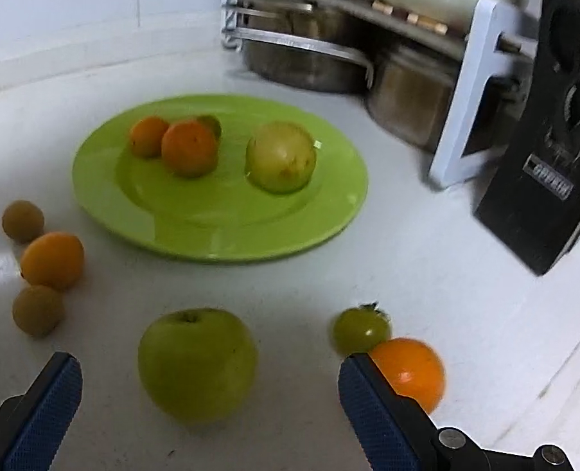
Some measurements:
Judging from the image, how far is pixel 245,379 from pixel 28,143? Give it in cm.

31 cm

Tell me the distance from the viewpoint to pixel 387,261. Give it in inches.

10 in

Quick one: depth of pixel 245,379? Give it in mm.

144 mm

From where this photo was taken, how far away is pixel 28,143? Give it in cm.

31 cm

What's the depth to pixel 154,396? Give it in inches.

6 in

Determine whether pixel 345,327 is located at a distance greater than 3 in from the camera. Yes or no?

yes

